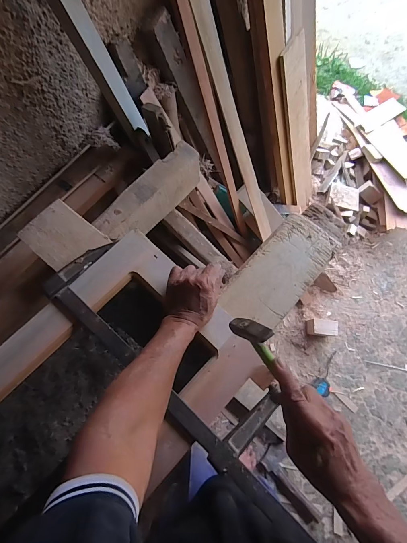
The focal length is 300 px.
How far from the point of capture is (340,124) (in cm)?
162.1

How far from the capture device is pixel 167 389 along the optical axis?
0.39 meters

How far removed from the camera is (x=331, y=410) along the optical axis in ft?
1.15

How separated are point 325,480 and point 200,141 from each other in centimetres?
102.3

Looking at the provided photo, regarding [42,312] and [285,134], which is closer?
[42,312]

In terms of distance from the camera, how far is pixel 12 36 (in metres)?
0.58

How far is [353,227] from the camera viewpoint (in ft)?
4.50

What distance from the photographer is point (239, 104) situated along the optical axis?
1.08m

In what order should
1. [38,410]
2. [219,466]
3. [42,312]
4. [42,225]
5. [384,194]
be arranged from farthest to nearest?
[384,194] → [38,410] → [42,225] → [42,312] → [219,466]

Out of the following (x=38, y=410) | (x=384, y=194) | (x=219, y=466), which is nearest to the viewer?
(x=219, y=466)

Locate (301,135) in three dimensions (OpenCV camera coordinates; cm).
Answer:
(37.3, -51.5, 112.5)

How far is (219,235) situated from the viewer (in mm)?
1150

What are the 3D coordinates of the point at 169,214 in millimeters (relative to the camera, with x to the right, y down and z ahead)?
(-94, -156, 818)

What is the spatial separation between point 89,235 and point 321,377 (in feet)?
3.55

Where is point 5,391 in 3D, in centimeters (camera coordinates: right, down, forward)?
(-33.6, 20.4, 50.3)

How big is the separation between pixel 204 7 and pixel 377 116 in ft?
4.85

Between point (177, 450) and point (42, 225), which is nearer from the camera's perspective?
point (177, 450)

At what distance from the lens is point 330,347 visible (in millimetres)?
1264

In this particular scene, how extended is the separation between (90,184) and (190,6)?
0.46 metres

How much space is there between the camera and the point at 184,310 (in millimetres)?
488

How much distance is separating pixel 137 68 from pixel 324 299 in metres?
1.11

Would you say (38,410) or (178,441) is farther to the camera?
(38,410)

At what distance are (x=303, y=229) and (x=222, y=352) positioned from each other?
0.34 meters
